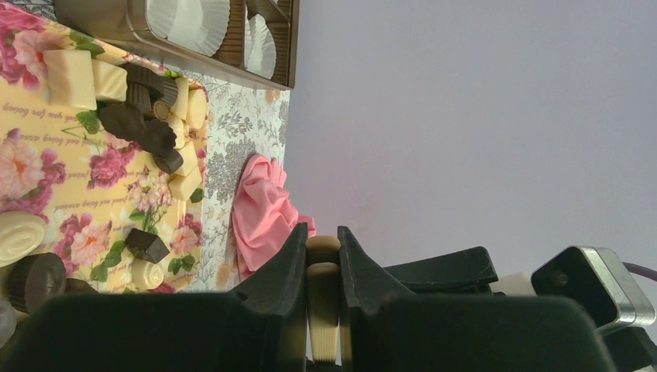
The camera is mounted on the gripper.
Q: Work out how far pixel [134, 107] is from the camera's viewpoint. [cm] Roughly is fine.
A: ~25 cm
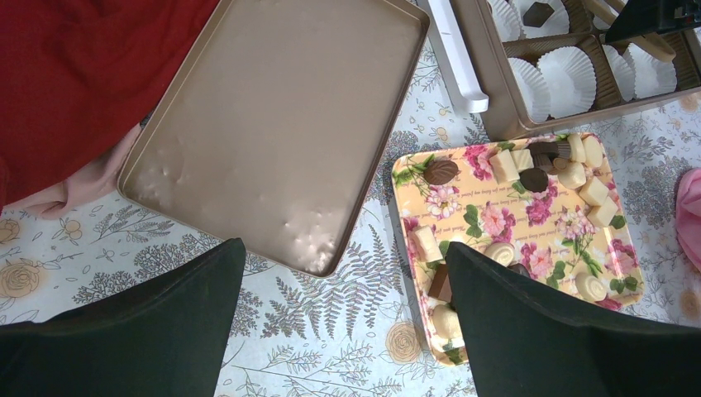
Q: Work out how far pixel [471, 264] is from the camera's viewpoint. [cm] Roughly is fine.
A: ~12 cm
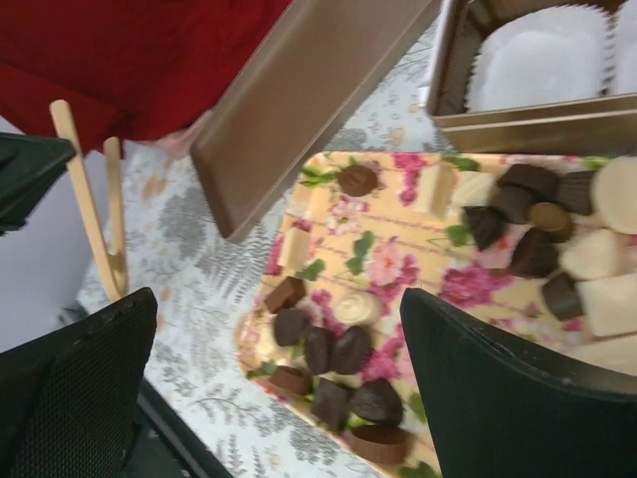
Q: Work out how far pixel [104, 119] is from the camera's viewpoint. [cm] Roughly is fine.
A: ~51 cm
